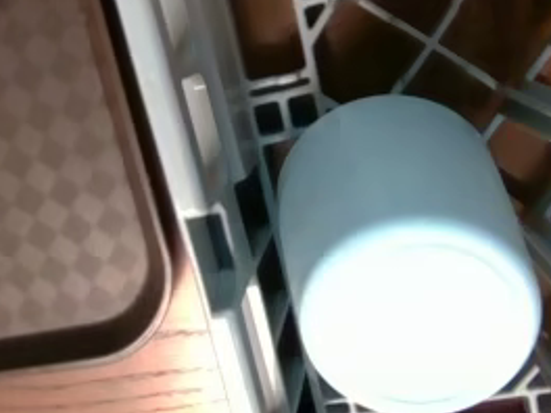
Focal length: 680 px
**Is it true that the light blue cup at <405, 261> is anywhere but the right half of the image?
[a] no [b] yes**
[a]

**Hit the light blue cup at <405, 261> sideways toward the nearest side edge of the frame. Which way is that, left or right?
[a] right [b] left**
[a]

